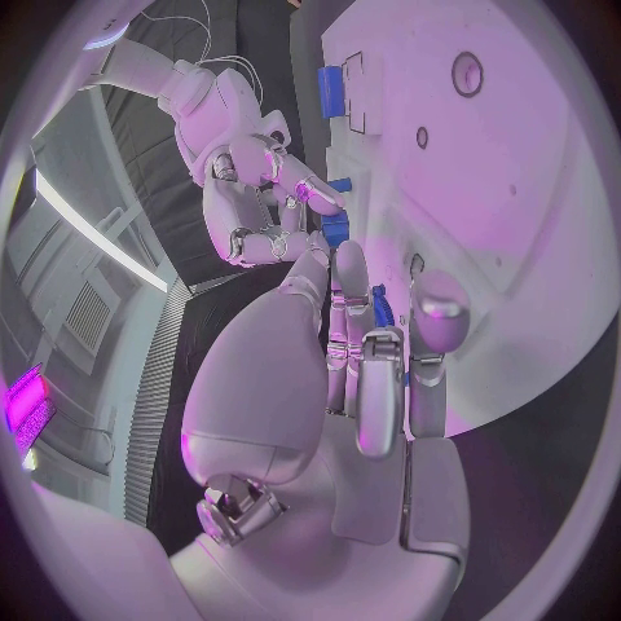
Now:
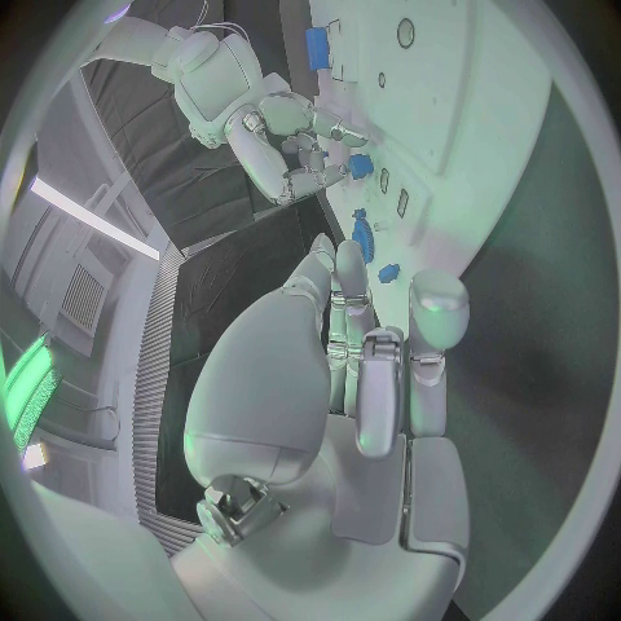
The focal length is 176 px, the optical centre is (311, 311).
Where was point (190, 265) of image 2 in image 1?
[197, 303]
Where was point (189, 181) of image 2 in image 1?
[199, 220]
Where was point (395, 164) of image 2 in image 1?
[433, 256]
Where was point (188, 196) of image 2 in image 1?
[198, 233]
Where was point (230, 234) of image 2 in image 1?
[238, 276]
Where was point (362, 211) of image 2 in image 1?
[382, 290]
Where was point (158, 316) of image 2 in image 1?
[162, 348]
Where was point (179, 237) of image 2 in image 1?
[187, 274]
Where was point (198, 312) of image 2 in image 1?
[202, 353]
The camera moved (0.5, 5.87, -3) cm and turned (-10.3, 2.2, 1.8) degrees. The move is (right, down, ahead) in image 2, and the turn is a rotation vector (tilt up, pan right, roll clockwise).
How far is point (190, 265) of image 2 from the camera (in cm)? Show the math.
Match in image 1: (197, 303)
Lens distortion: too large to triangulate
Estimated depth ~ 126.3 cm
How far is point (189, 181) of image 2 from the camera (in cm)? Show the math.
Match in image 1: (199, 220)
Lens distortion: too large to triangulate
Estimated depth ~ 93.3 cm
